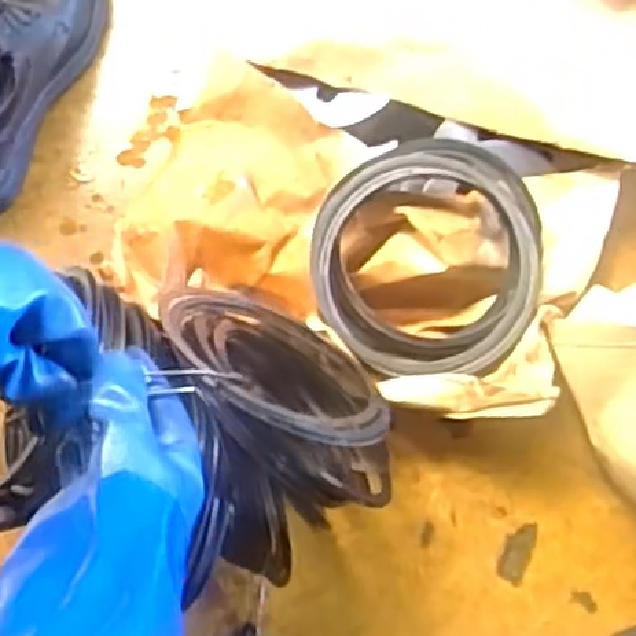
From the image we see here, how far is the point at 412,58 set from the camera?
30.83 inches

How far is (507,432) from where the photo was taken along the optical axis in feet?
2.53

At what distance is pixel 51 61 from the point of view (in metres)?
0.76

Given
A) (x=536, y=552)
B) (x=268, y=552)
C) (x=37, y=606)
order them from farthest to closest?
1. (x=536, y=552)
2. (x=268, y=552)
3. (x=37, y=606)

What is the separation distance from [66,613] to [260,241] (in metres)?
0.43

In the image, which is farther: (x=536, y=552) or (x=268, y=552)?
(x=536, y=552)

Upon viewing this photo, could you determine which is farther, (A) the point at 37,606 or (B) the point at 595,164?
(B) the point at 595,164

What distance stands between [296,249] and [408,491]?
0.22m

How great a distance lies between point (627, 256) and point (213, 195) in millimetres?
354

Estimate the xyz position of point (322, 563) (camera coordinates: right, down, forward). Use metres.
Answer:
(0.003, 0.194, 0.742)

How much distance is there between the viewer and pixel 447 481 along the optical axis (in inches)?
29.92

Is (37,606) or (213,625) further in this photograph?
(213,625)

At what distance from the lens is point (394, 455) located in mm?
765

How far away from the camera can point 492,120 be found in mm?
774

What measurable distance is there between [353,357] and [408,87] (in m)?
0.24

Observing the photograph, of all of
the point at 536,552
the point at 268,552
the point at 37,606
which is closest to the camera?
the point at 37,606

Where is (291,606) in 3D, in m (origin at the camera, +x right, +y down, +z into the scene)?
(-0.021, 0.225, 0.732)

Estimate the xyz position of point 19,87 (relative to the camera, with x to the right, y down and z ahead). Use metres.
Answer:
(-0.236, -0.183, 0.726)

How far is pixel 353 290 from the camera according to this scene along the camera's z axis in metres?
0.77

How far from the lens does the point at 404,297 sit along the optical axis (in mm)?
777

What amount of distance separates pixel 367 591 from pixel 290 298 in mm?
241

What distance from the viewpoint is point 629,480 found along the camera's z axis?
72.6cm
